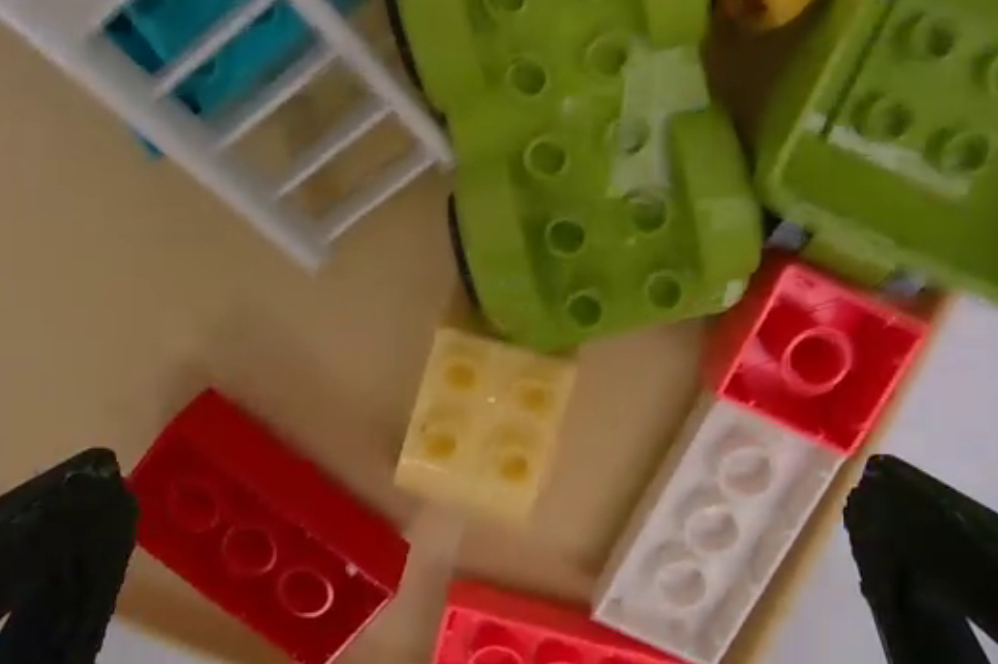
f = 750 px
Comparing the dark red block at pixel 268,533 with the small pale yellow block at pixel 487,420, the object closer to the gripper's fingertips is the small pale yellow block.
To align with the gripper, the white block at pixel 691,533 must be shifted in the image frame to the left.
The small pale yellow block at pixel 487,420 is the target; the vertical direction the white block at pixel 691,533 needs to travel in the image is up.
